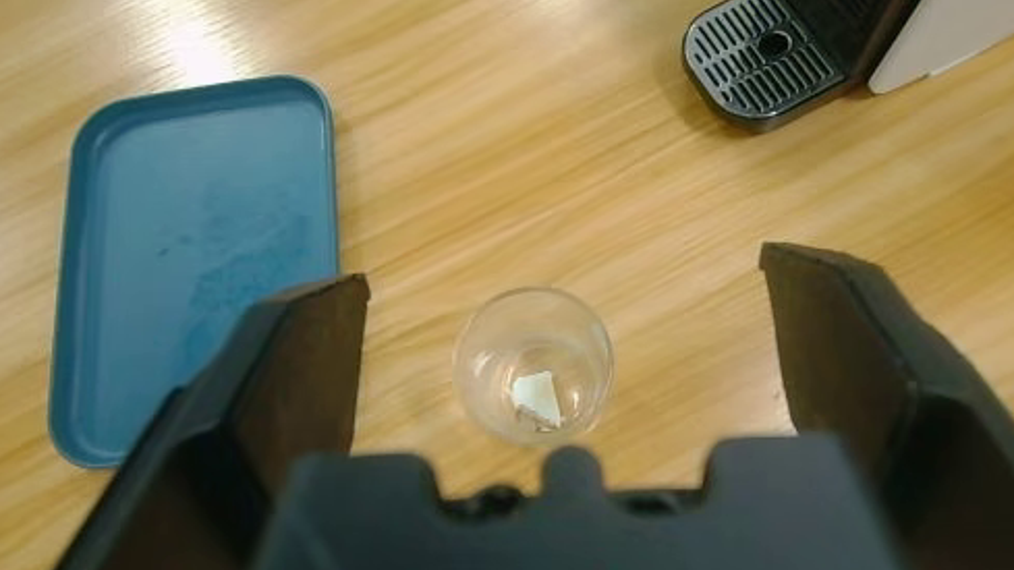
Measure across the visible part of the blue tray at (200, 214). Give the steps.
Physical size ≈ 17.2 cm
Opposite edges: (61, 271), (336, 271)
Apparent size = 336 − 61 = 275 px
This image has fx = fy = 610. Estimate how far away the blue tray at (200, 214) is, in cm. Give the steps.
Distance from the camera = focal length × physical size ÷ apparent size = 610 × 17.2 ÷ 275 = 38.2 cm
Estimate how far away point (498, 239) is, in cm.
37.7
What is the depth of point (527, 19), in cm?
41.8
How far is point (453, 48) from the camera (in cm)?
41.5
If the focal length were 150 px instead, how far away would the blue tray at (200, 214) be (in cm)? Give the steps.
Distance from the camera = focal length × physical size ÷ apparent size = 150 × 17.2 ÷ 275 = 9.4 cm
